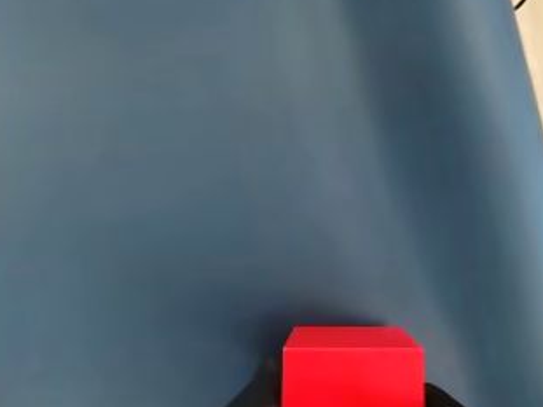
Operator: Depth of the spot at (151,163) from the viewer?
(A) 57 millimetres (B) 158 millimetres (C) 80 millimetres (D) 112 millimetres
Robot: (B) 158 millimetres
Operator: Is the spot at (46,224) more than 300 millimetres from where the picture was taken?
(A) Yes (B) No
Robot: (B) No
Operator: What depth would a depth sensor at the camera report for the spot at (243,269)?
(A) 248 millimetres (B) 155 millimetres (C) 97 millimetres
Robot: (B) 155 millimetres
